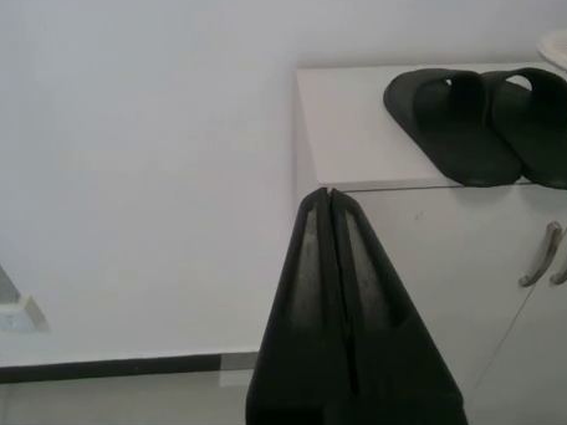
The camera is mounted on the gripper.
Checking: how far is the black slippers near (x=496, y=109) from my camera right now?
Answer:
34.0 cm
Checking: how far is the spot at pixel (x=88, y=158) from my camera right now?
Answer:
52.0 cm
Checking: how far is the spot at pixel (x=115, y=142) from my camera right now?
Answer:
51.0 cm
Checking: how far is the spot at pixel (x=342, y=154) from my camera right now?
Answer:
30.6 cm
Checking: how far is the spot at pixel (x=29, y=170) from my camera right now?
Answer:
52.6 cm
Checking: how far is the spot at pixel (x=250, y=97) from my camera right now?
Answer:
48.6 cm
